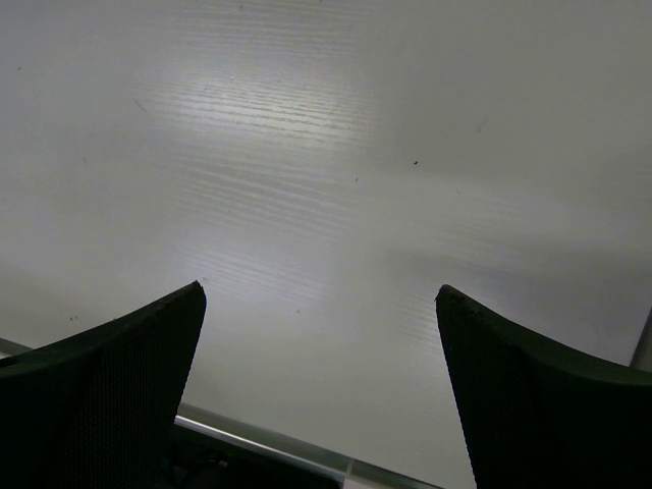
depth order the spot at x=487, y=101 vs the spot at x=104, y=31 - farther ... The spot at x=104, y=31
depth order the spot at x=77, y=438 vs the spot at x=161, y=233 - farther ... The spot at x=161, y=233
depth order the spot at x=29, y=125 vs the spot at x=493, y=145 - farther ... The spot at x=29, y=125
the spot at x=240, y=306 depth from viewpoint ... 31.6 centimetres
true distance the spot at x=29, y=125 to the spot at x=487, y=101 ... 36.4 centimetres
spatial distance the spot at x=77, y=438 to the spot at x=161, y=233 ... 26.5 centimetres
